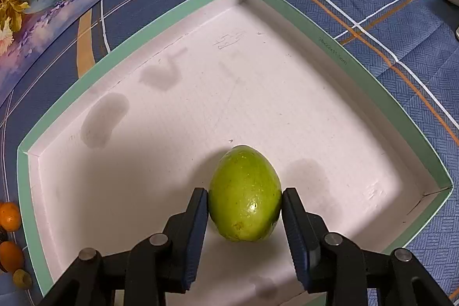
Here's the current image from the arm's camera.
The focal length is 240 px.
How far are the tray at 233,66 and the green fruit at 244,189 from each other? In inches, please.
4.2 in

From this photo, how wide is the green fruit at 244,189? In inches, please.
1.4 in

Tell me which of the green fruit at 244,189 and the tray at 233,66 is more distant from the lens.
The tray

